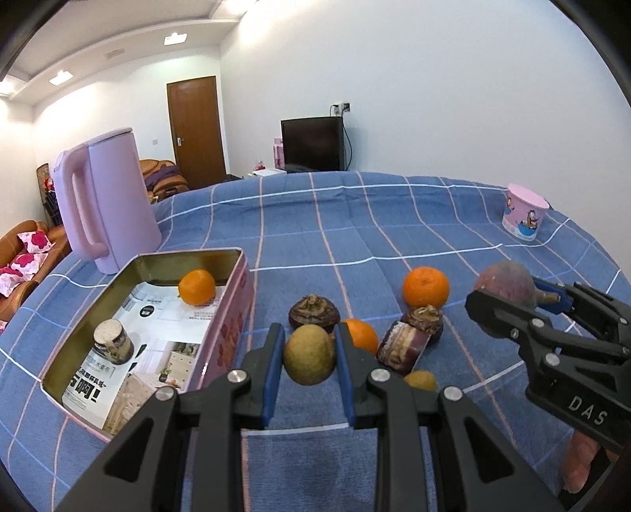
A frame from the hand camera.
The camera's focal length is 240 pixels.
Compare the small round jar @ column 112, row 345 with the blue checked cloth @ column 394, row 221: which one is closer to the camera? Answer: the small round jar
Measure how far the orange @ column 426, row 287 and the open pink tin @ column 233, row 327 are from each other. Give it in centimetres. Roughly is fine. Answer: about 16 centimetres
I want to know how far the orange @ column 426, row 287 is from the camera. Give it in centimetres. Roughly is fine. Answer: about 19 centimetres
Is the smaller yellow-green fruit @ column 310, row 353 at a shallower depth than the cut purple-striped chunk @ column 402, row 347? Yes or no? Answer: yes
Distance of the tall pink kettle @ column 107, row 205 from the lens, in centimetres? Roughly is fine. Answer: about 24 centimetres
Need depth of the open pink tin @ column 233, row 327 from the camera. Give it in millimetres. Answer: about 178 millimetres
